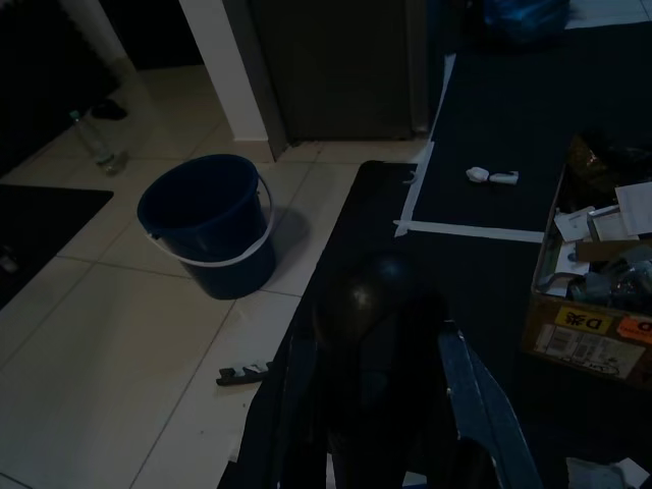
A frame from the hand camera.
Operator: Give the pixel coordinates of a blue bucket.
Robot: (210, 222)
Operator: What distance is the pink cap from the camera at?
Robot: No pink cap in view, so I can't say.
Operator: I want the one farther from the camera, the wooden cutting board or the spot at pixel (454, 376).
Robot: The camera can't see the wooden cutting board from here.
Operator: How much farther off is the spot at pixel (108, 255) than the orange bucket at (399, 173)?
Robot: I can't see the orange bucket here.
